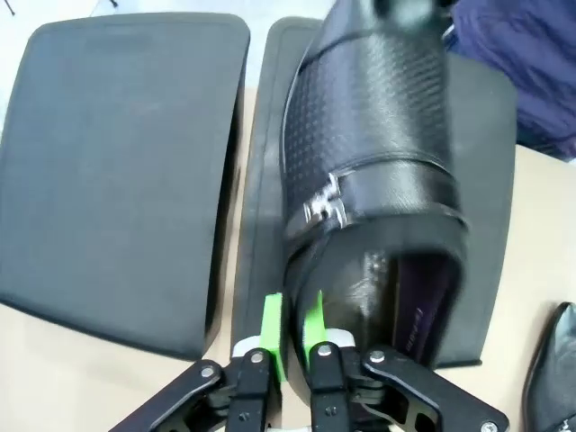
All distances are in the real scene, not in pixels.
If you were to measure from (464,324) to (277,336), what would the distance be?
0.616 ft

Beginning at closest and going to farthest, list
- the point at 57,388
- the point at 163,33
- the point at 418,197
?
1. the point at 418,197
2. the point at 163,33
3. the point at 57,388

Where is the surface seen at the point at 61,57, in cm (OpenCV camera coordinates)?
(-18.9, -13.5, 19.5)

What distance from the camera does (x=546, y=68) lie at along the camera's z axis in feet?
0.894

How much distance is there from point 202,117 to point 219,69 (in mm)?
36

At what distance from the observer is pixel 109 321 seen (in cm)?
20.5

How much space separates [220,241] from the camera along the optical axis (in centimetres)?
22.2

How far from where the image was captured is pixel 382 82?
4.17 inches

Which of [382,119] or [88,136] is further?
[88,136]

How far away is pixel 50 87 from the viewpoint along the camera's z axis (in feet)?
0.643

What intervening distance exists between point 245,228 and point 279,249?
0.086 ft

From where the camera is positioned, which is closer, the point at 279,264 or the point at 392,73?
the point at 392,73

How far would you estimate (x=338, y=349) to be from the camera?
98 mm

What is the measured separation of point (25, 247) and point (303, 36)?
26.9 centimetres

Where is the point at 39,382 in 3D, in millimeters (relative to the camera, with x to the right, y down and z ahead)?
(-274, 173, 244)

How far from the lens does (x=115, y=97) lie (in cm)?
20.0

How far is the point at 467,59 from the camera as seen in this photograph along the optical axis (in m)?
0.220

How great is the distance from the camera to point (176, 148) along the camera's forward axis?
0.667 feet

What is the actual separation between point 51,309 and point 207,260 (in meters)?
0.143

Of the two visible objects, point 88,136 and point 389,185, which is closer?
point 389,185

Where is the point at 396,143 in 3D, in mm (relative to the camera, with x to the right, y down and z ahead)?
(35, -26, 103)

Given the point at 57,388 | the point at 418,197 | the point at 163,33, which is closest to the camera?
the point at 418,197

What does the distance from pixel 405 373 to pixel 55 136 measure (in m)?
0.268
